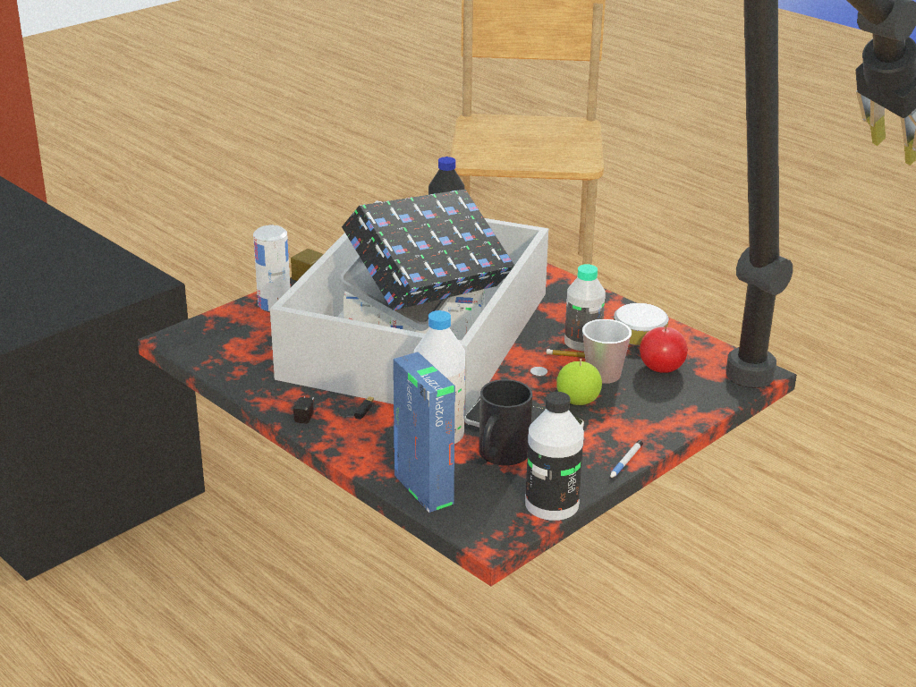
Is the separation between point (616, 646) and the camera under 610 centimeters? yes
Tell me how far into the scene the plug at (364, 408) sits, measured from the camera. ~198 centimeters
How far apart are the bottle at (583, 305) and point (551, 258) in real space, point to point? ~236 centimeters
